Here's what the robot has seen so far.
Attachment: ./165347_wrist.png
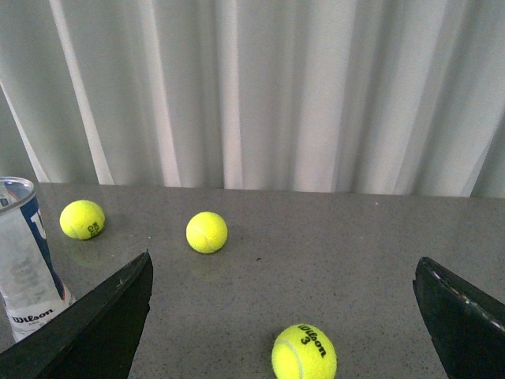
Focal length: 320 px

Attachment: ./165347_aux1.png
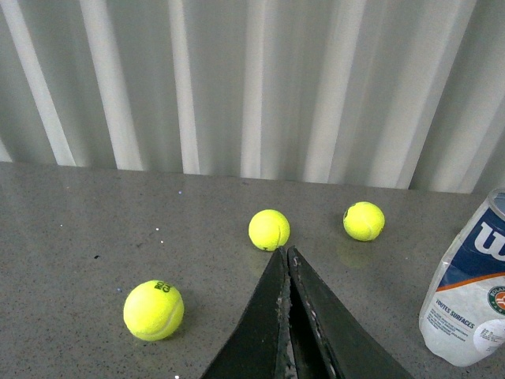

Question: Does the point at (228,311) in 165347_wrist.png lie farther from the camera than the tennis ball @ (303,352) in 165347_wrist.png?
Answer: yes

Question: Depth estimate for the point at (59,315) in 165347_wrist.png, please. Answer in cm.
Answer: 7.0 cm

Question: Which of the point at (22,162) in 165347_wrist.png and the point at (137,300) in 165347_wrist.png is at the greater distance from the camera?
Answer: the point at (22,162) in 165347_wrist.png

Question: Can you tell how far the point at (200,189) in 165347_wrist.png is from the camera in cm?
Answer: 73.8 cm

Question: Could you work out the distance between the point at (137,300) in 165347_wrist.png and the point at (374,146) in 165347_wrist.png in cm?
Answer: 68.0 cm

